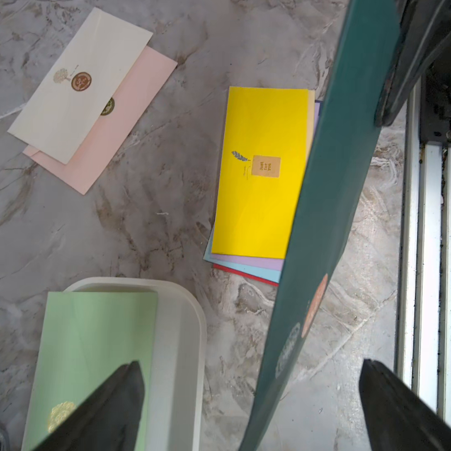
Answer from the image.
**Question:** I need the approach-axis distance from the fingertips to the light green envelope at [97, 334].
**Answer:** 0.14 m

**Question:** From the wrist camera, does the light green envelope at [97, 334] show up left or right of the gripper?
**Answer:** left

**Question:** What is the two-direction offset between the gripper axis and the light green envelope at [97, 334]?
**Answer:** 0.16 m left, 0.14 m down

